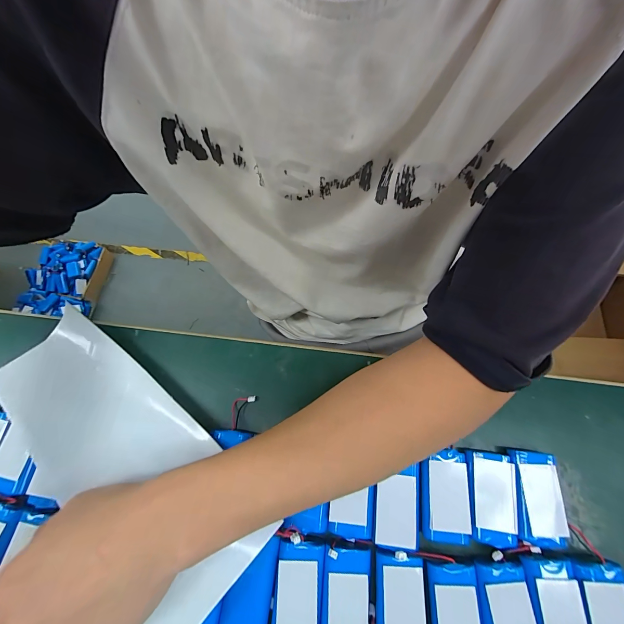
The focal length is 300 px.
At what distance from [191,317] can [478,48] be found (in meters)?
1.064

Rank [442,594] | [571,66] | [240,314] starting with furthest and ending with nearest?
[240,314]
[442,594]
[571,66]

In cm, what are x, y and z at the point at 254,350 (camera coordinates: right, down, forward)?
(-6.0, 4.0, 31.3)

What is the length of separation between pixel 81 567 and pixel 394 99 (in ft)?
1.034

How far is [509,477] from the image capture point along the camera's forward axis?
9.94 inches

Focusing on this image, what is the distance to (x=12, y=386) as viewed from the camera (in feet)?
0.939

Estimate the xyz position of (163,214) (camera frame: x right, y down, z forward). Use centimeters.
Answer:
(-57.6, -37.8, 116.7)

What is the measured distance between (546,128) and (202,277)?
1081mm

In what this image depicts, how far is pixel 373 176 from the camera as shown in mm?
224

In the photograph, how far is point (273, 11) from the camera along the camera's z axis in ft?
0.459

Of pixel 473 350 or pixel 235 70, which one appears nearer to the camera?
pixel 235 70

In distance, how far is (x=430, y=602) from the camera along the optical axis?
225 mm

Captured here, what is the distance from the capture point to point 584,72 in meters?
0.138

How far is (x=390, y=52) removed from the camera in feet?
0.499

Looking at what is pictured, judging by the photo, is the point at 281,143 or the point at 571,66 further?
the point at 281,143

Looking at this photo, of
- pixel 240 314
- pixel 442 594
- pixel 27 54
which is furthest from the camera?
pixel 240 314

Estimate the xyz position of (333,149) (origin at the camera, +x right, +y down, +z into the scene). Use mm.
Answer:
(13, -102, 188)

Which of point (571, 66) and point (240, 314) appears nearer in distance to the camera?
point (571, 66)

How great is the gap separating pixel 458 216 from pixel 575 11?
0.115m

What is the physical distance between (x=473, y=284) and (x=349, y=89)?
146mm

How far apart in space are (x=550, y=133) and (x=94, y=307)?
1.283 m

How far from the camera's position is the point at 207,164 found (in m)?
0.247

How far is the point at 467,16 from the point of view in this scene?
5.41 inches
